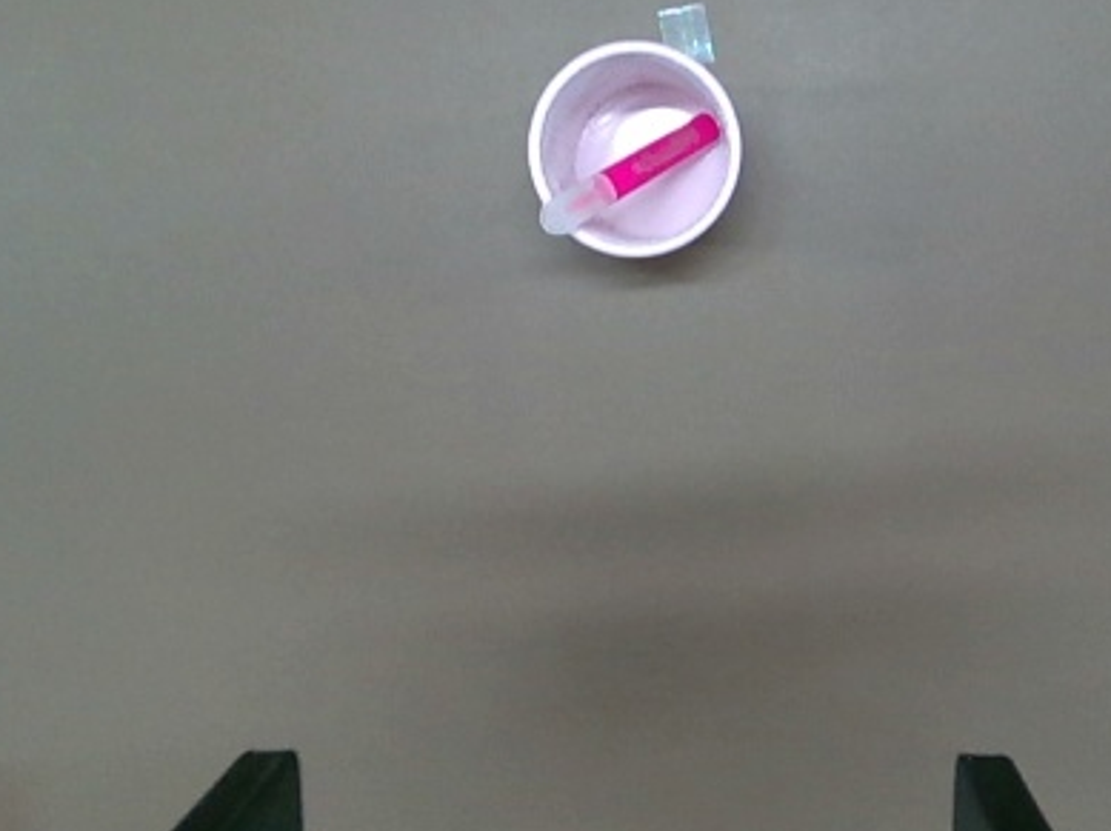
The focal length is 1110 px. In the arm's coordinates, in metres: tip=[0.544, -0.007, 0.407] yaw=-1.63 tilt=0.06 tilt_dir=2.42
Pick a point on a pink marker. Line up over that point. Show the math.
Pink marker: pixel (589, 198)
Spot straight below the gripper: (712, 374)
Offset right in the image ≈ -0.047 m
Offset up in the image ≈ 0.090 m
Image right, in the arm's axes = (cos(yaw), sin(yaw)) = (cos(-1.63), sin(-1.63)) = (-0.059, -0.998)
Image up, in the arm's axes = (-sin(yaw), cos(yaw)) = (0.998, -0.059)
Move = offset right × image right + offset up × image up = -0.047 × (-0.059, -0.998) + 0.090 × (0.998, -0.059) = (0.093, 0.042) m
Goal = tip + move = (0.544, -0.007) + (0.093, 0.042) = (0.637, 0.035) m
Length of the move = √(0.093² + 0.042²) = 0.102 m
Lined up to begin with (within 0.02 m)? 0.102 ≥ 0.02, so no
